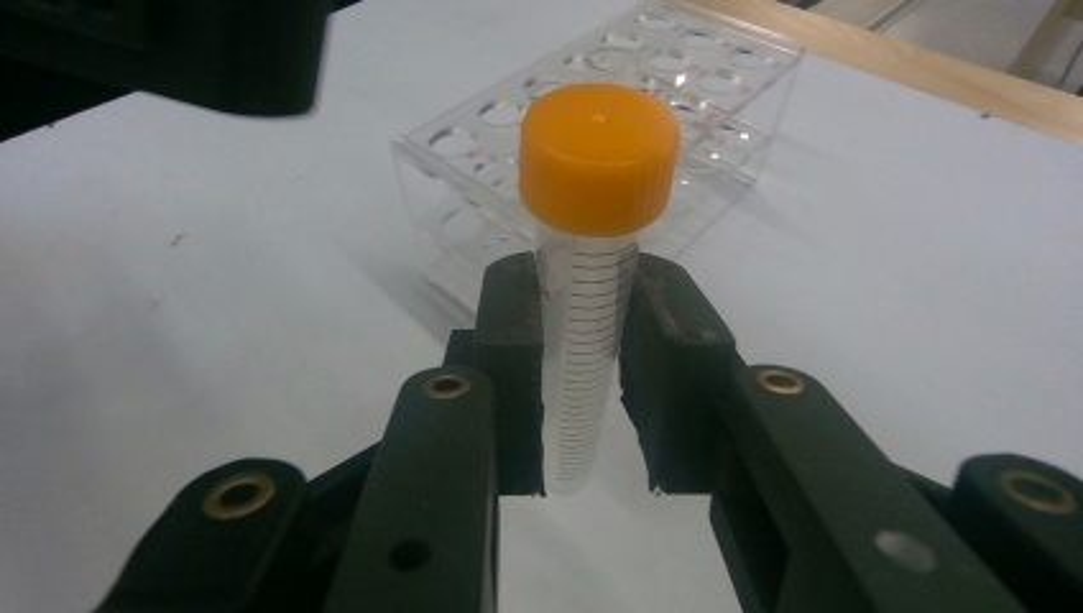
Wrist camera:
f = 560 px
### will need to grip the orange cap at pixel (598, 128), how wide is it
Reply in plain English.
Maybe 0.017 m.

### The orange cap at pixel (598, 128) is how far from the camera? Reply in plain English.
Close to 0.061 m.

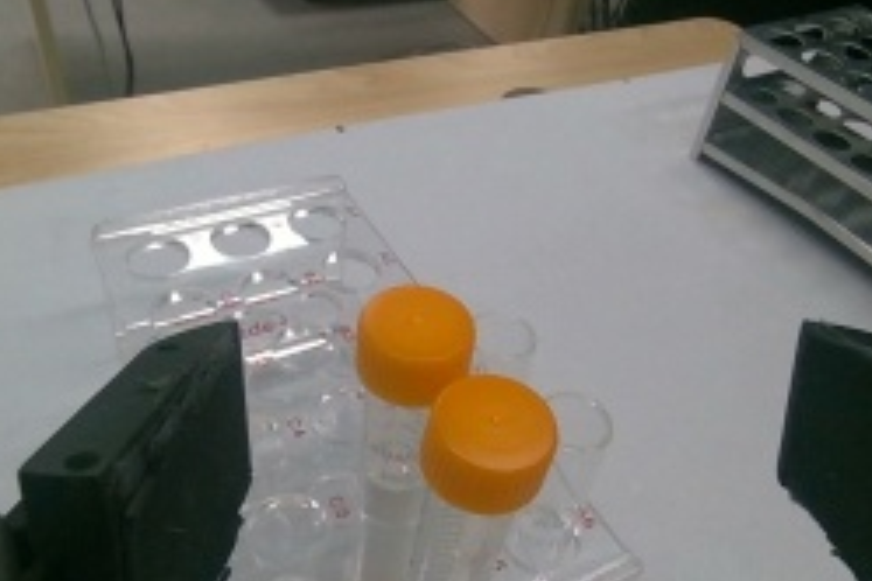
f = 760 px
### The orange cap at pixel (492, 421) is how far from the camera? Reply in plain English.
Close to 0.119 m.

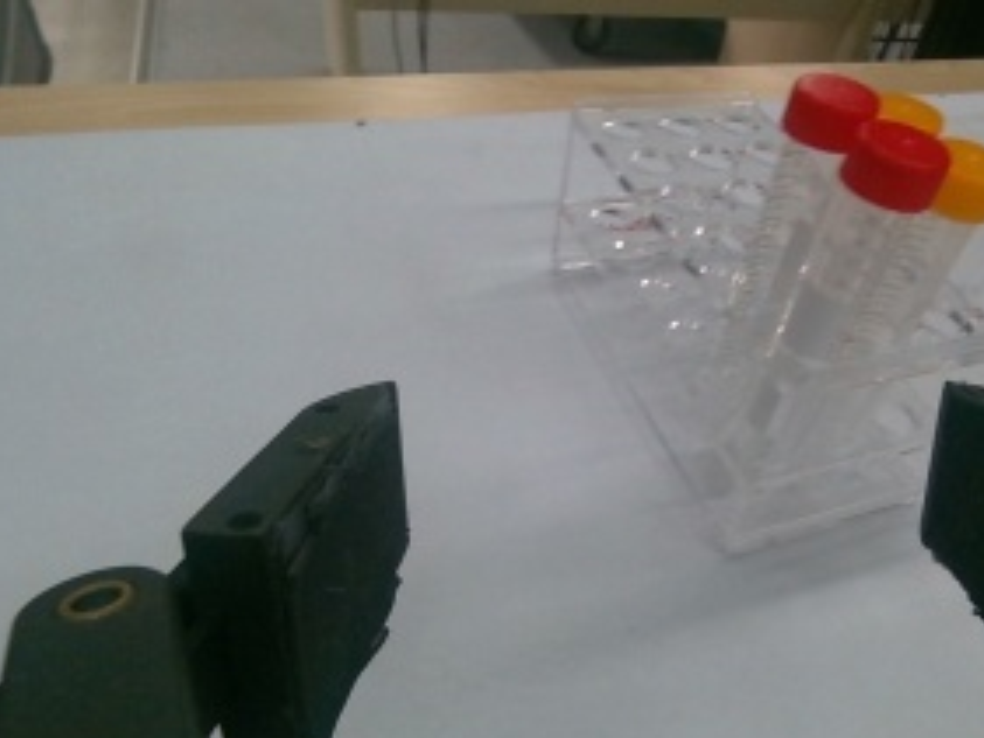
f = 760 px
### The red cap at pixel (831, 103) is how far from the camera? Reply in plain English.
Close to 0.171 m.

